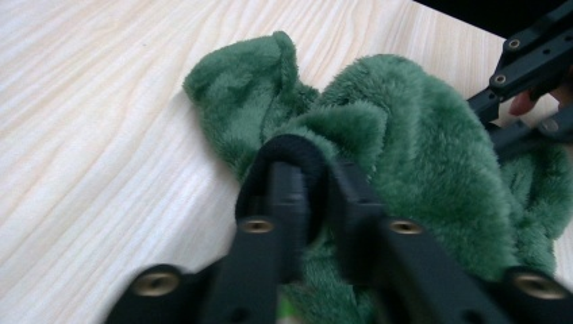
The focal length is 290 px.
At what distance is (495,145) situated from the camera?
0.150 metres

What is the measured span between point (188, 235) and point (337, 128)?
90mm

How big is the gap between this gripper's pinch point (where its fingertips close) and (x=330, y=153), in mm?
13

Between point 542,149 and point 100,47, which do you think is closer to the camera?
point 542,149

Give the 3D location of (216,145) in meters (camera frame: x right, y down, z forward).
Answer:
(-0.040, -0.010, 0.168)

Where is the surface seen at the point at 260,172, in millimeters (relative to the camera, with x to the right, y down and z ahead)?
(-10, 4, 112)

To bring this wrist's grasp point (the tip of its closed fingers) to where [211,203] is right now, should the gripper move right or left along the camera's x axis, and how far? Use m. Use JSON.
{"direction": "left", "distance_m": 0.050}

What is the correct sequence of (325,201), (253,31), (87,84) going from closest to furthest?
(325,201), (87,84), (253,31)

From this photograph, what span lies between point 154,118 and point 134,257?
8.3cm

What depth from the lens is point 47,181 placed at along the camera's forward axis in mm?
148

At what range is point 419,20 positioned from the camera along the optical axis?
0.291m

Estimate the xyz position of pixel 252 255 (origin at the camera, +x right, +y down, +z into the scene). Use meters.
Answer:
(-0.007, 0.020, 0.062)

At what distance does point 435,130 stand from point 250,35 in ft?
0.562

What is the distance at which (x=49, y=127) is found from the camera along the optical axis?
163 mm

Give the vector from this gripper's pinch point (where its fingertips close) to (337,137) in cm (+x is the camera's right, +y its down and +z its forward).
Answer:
(1.1, -1.8, 0.7)

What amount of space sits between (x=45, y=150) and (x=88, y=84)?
0.166 feet

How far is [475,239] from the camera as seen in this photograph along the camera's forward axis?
3.96 inches

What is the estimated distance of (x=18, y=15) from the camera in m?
0.201

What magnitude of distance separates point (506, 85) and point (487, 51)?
0.498 ft

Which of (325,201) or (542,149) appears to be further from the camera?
(542,149)

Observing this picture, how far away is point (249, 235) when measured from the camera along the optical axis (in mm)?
69

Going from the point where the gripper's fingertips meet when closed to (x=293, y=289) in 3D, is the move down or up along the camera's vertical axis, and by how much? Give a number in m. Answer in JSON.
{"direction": "down", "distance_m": 0.042}

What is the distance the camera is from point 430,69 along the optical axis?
0.829 feet

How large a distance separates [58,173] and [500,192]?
197mm

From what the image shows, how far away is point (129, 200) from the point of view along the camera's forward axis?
0.494ft

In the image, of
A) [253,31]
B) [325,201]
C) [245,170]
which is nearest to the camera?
[325,201]

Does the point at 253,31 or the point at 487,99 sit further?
the point at 253,31
